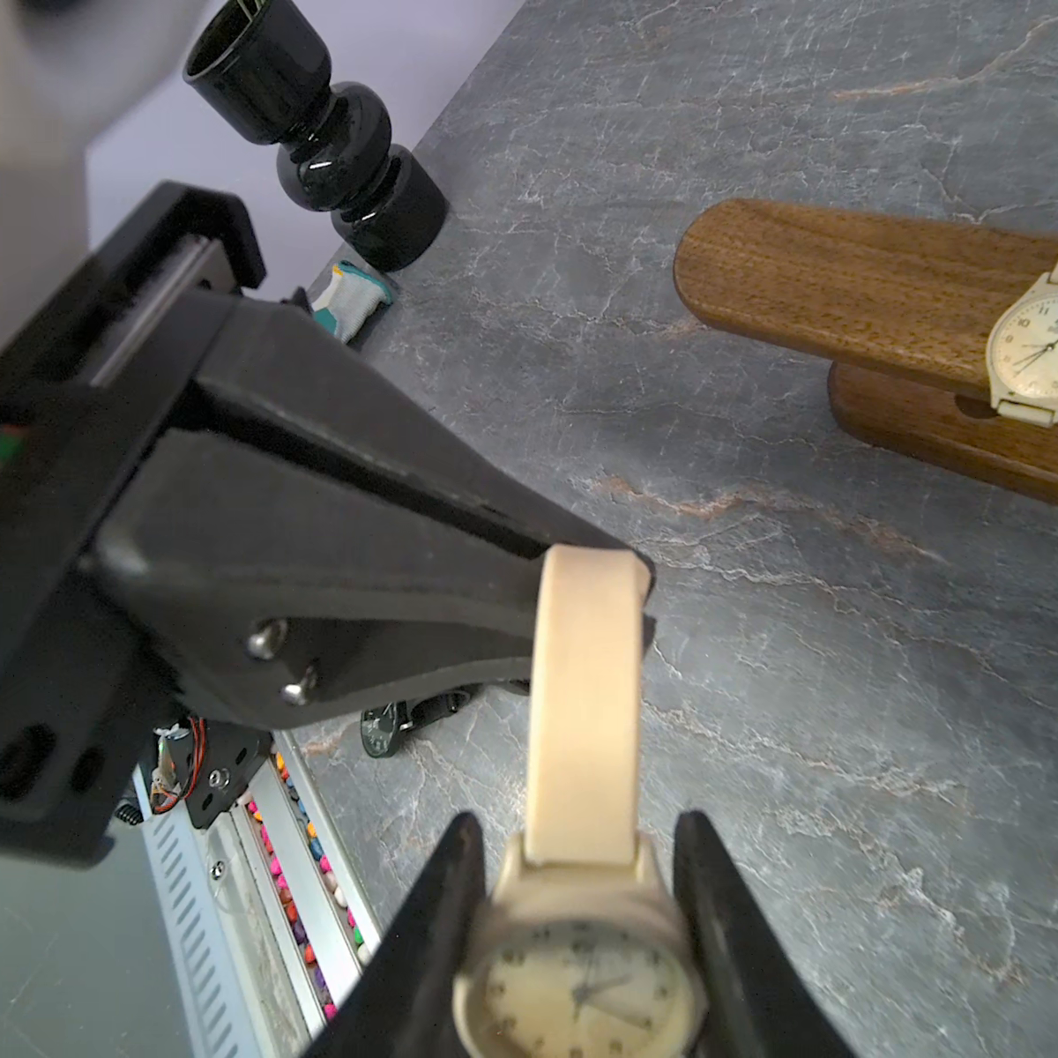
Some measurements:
Should someone behind the camera, looking the same way, grab the watch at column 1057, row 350 with their left or right hand if they want to reach across their body? left
If the watch were pushed to the left in the image, would it end up nearer the photo's centre? yes
